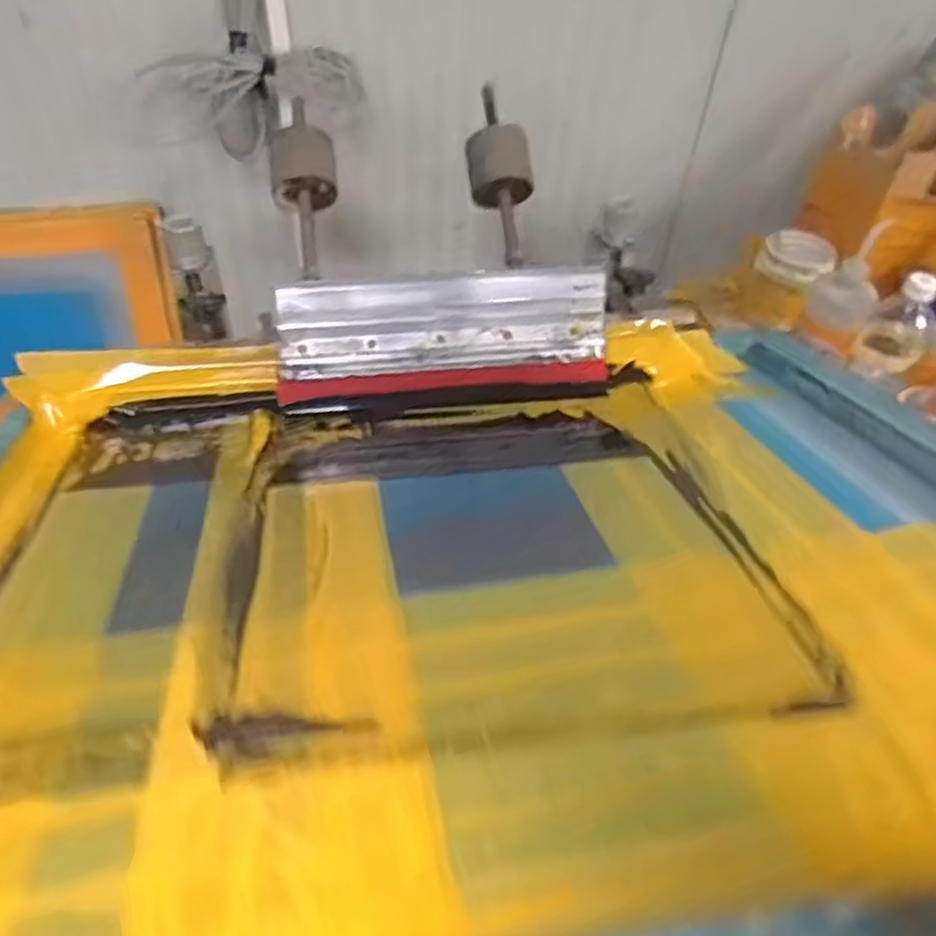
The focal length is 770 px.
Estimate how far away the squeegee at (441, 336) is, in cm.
79.2
